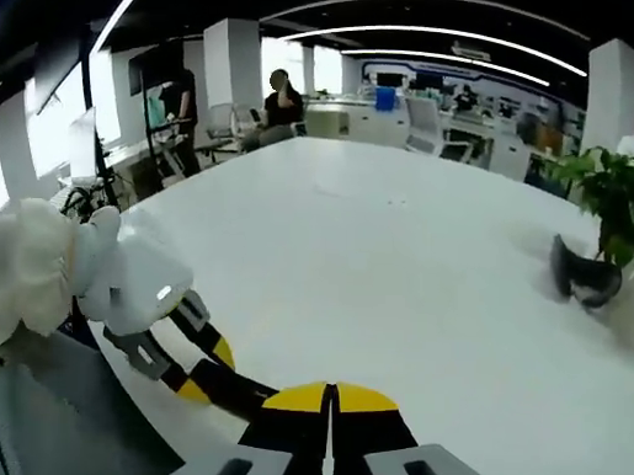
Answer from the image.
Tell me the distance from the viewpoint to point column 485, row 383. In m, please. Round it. Depth: 0.21 m.
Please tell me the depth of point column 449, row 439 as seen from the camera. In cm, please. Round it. 17 cm from the camera.
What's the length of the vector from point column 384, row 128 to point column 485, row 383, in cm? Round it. 249 cm
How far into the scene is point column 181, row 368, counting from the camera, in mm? Around 195 mm.
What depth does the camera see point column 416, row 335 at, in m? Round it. Around 0.28 m.
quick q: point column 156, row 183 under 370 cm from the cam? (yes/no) yes
